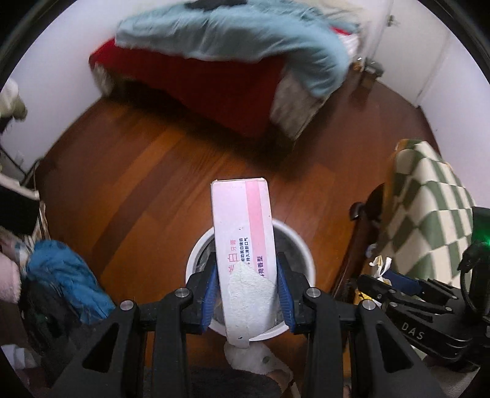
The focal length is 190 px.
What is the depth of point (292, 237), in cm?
37.3
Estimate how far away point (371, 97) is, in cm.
128.0
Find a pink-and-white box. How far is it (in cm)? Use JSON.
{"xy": [242, 217], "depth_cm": 10.7}
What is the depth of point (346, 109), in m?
1.081
